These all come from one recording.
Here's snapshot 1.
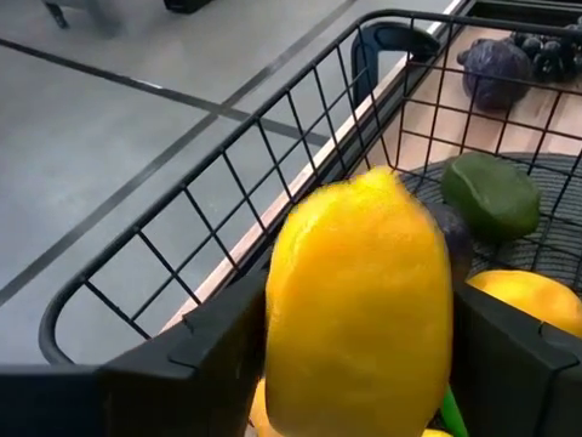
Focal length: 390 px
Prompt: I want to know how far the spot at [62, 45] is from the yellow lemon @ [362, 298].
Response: ~10.9 feet.

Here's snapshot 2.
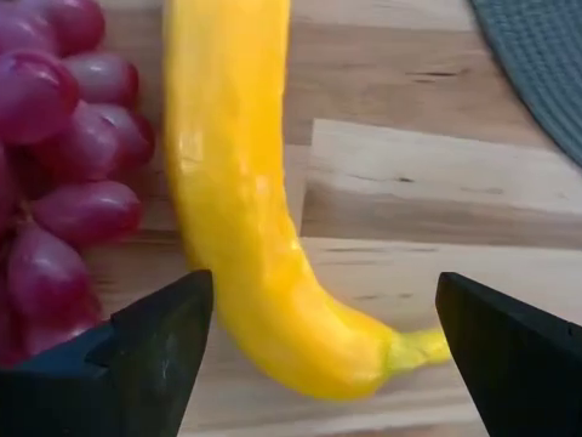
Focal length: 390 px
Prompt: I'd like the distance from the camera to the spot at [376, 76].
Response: ~0.5 feet.

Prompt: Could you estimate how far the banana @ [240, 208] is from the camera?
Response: ~0.4 feet.

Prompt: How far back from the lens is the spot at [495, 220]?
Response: ~0.6 feet.

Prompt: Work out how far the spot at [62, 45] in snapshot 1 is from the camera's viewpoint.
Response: ~9.1 feet.

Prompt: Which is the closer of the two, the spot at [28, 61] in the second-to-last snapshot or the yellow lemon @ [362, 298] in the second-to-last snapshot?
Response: The yellow lemon @ [362, 298] in the second-to-last snapshot.

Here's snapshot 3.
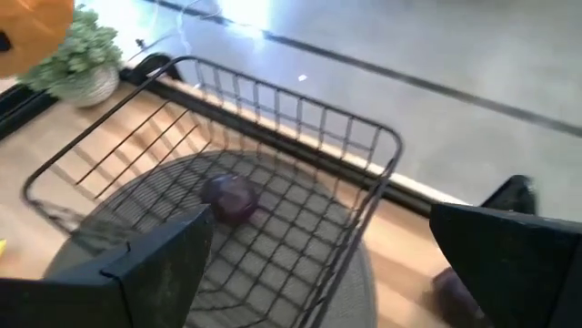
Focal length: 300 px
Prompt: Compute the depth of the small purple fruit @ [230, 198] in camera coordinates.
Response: ~1.1 feet.

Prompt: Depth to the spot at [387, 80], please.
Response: ~5.7 feet.

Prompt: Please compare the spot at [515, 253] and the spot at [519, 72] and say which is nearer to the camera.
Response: The spot at [515, 253].

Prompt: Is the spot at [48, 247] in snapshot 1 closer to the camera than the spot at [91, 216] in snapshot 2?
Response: No.

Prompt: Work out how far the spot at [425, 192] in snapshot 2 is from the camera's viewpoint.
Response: ~0.5 feet.

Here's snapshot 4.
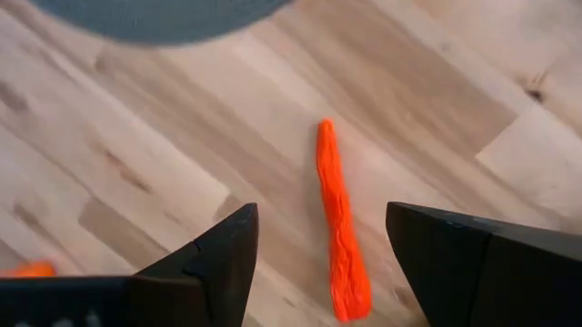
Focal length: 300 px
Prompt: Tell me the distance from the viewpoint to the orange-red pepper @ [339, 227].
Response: ~0.7 feet.

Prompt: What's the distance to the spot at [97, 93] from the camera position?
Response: ~0.8 feet.

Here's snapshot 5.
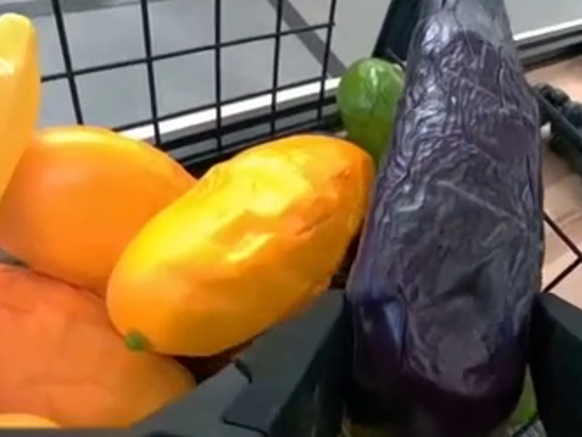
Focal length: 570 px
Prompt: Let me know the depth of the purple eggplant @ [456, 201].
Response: ~0.3 feet.

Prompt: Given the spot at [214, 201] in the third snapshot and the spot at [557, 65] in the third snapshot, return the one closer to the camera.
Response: The spot at [214, 201] in the third snapshot.

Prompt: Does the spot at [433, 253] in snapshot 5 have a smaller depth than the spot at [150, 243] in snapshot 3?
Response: No.

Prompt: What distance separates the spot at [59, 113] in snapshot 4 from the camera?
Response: ~0.8 feet.

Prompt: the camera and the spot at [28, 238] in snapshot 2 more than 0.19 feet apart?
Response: Yes.

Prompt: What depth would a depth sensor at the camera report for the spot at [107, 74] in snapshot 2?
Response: ~0.4 feet.

